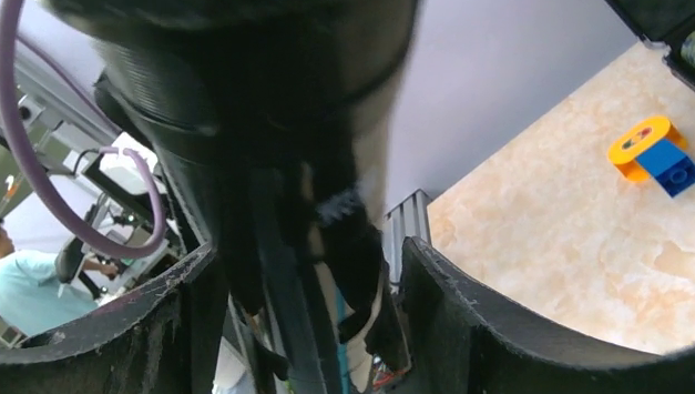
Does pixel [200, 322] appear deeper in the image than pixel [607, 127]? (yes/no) No
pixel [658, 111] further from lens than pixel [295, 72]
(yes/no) Yes
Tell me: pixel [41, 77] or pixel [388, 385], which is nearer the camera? pixel [388, 385]
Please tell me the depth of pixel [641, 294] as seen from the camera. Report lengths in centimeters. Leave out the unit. 41.5
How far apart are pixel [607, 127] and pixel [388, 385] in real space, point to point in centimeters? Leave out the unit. 39.9
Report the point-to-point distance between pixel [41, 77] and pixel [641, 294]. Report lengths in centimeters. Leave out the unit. 85.8
